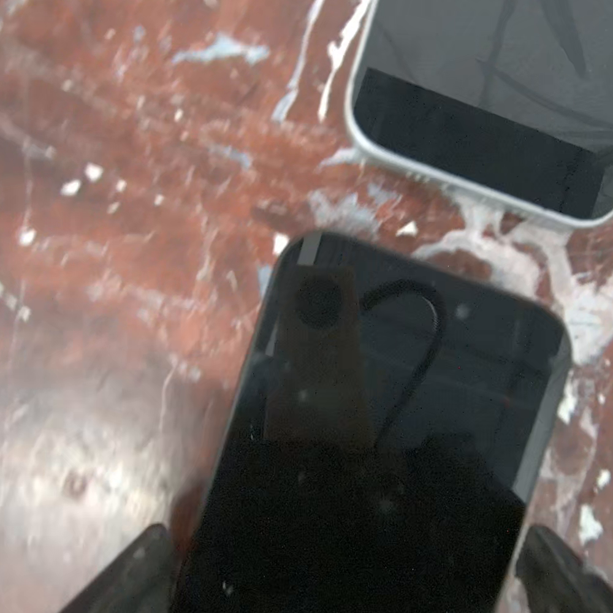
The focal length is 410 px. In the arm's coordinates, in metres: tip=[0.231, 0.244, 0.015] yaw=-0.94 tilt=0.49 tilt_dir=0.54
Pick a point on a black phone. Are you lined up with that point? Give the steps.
Black phone: at (404, 377)
Spot straight below the gripper: (337, 545)
Error right in the image ≈ 0.015 m
Error up in the image ≈ 0.035 m
Image right, in the arm's axes = (cos(yaw), sin(yaw)) = (cos(-0.94), sin(-0.94)) = (0.590, -0.808)
Image up, in the arm's axes = (-sin(yaw), cos(yaw)) = (0.808, 0.590)
Move = error right × image right + error up × image up = 0.015 × (0.590, -0.808) + 0.035 × (0.808, 0.590) = (0.037, 0.009) m
Target = tip + move = (0.231, 0.244) + (0.037, 0.009) = (0.268, 0.253) m
Length of the move = √(0.037² + 0.009²) = 0.038 m
Lined up (within 0.02 m)? 0.038 ≥ 0.02, so no
